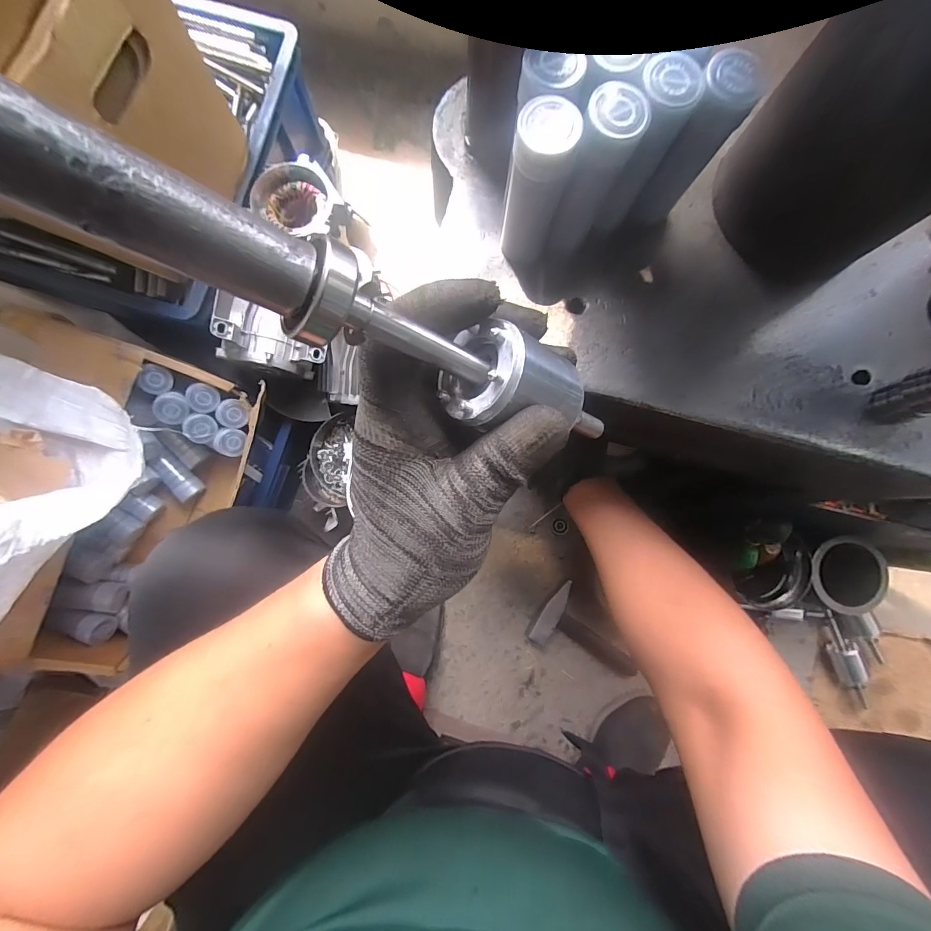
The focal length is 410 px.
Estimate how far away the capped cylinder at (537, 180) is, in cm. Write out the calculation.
Opposite edges: (556, 95), (521, 265)
Physical span ≈ 11.3 cm
Span in pixels = √((556 - 521)² + (265 - 95)²) = 174 px
Distance from the camera = focal length × physical span / span in pixels = 410 × 11.3 / 174 = 26.6 cm
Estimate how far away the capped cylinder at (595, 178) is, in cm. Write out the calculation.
Opposite edges: (622, 81), (569, 257)
Physical span ≈ 12.1 cm
Span in pixels = √((622 - 569)² + (257 - 81)²) = 184 px
Distance from the camera = focal length × physical span / span in pixels = 410 × 12.1 / 184 = 27.0 cm
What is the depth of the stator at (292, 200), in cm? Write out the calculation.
Opposite edges: (248, 202), (345, 202)
Physical span ≈ 12.2 cm
Span in pixels = 345 - 248 = 97 px
Distance from the camera = focal length × physical span / span in pixels = 410 × 12.2 / 97 = 51.6 cm
